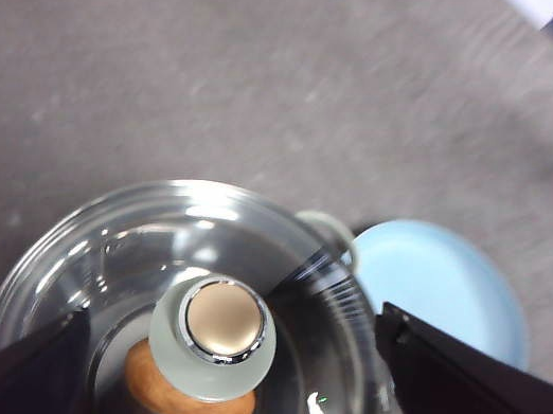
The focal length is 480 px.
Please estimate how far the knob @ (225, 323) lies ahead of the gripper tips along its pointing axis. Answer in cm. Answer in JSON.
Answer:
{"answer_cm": 9.9}
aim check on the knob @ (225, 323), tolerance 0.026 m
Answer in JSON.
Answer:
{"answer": false}
